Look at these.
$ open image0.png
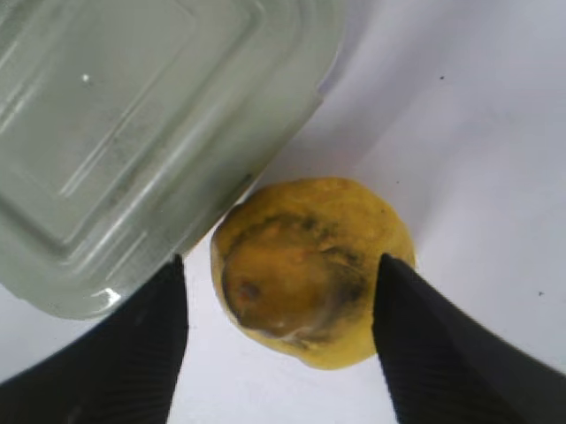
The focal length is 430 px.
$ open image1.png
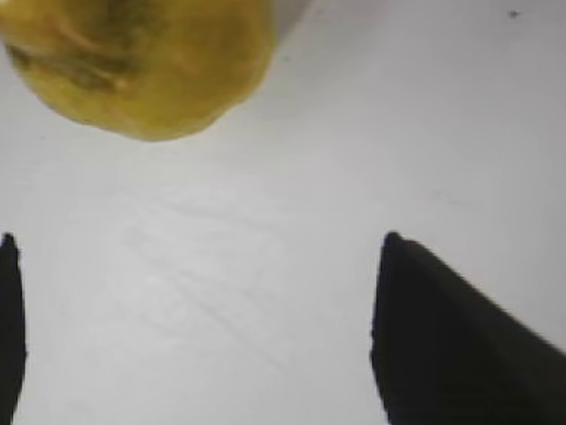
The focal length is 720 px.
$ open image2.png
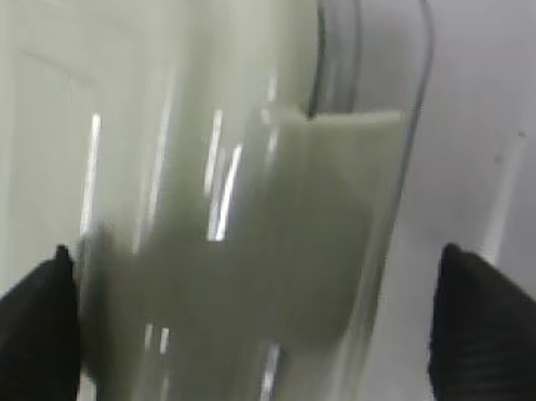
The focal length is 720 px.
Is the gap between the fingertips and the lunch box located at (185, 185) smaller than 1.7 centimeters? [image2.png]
No.
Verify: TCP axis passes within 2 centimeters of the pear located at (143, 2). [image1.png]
No.
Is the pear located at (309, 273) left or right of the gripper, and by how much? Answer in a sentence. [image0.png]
The horizontal offset in the image from the tool tip to the pear located at (309, 273) is 0.8 centimeters to the right.
